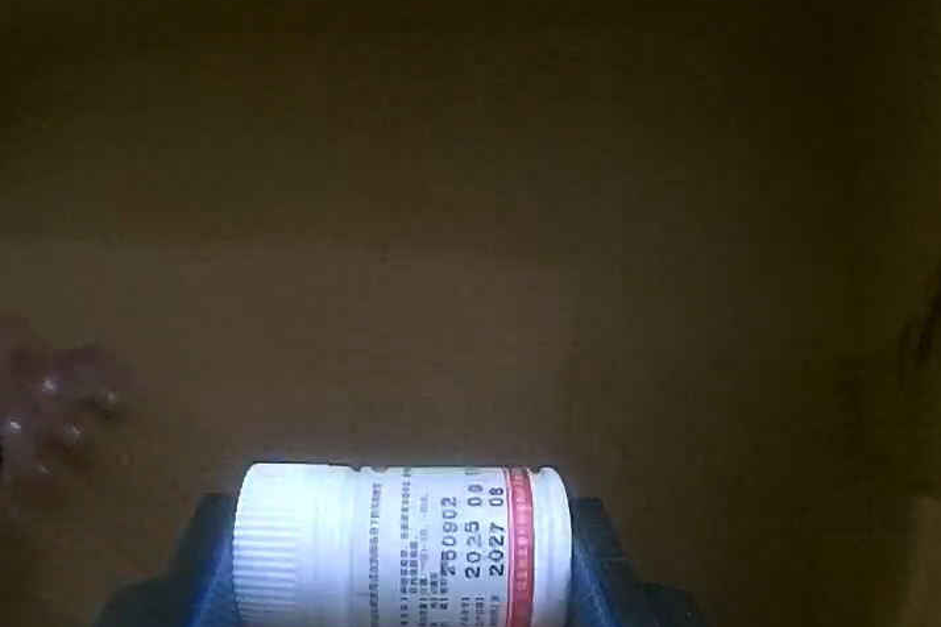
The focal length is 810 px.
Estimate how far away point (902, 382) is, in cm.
12.1
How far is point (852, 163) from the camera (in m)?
0.16
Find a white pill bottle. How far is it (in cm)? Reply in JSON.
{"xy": [399, 555], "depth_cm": 10.3}
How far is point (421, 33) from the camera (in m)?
0.20
